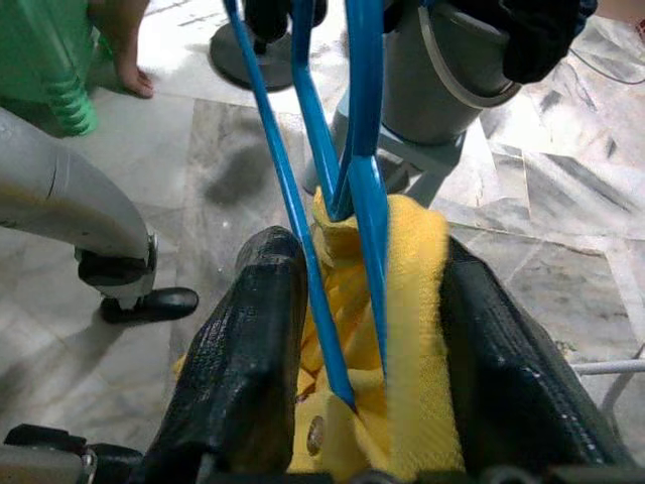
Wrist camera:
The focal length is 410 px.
(1) Which is the closer of the two, the spot at pixel (45,195) or the spot at pixel (565,285)?
Solution: the spot at pixel (45,195)
(2) From the camera, how far is the spot at pixel (574,169)?
Solution: approximately 124.5 cm
(3) Out of the spot at pixel (499,146) and the spot at pixel (152,151), which is closer in?
Solution: the spot at pixel (152,151)
(4) Estimate depth: the spot at pixel (116,164).
Solution: approximately 96.7 cm
